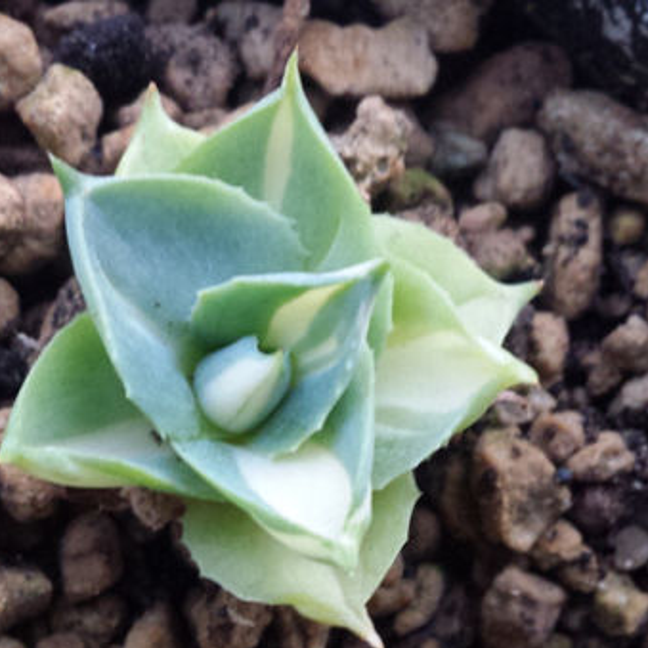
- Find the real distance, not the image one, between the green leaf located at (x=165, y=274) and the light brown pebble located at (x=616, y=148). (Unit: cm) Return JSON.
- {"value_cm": 4.3}
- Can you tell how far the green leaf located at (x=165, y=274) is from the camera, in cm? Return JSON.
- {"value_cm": 10.4}
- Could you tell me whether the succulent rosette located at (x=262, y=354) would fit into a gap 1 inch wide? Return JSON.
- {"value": false}
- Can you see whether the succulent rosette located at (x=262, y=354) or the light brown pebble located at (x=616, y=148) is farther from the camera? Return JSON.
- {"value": "light brown pebble"}
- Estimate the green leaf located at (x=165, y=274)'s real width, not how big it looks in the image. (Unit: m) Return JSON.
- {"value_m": 0.017}
